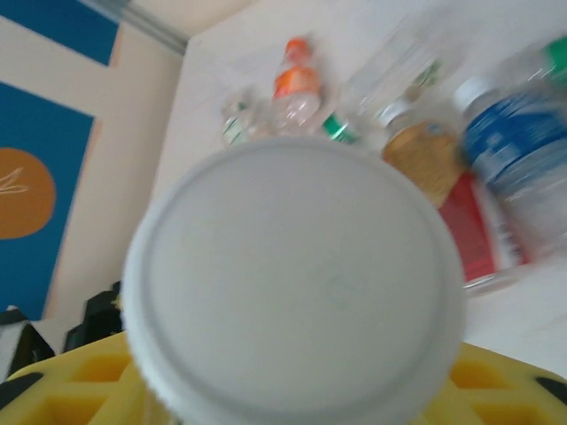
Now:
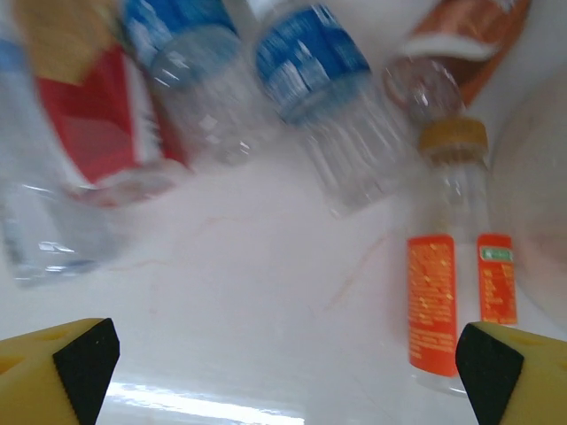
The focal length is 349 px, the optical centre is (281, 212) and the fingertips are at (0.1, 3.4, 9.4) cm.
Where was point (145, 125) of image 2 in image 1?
[502, 237]
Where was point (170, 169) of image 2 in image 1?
[518, 270]
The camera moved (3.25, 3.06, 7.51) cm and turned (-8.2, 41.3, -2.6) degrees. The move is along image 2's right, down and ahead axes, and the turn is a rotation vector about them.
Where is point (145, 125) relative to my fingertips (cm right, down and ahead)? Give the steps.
Match in image 1: (502, 237)
Lens distortion: small
Without the rotation = (502, 237) rotated by (8.2, -41.3, 2.6) degrees = (226, 188)
Shift in x = 226 − 145 = 81 px
Pixels from centre = 226 − 281 = -55 px
Depth = (focal length × move right − pixels from centre × move ahead) / shift = (349 × 3.25 − (-55) × 7.51) / 81 = (1134.25 − (-413.05)) / 81 = 1547.3 / 81 = 19.1 cm
Right of the camera = (x − centre x) × depth / focal length = (145 − 281) × 19.1 / 349 = -7.4 cm
Down from the camera = (y − centre y) × depth / focal length = (125 − 212) × 19.1 / 349 = -4.8 cm
From the fingertips = (right, down, depth) − fingertips = (-7.4, -4.8, 19.1) − (0.1, 3.4, 9.4) = (-7.5, -8.2, 9.7) cm
Between the fingers? no
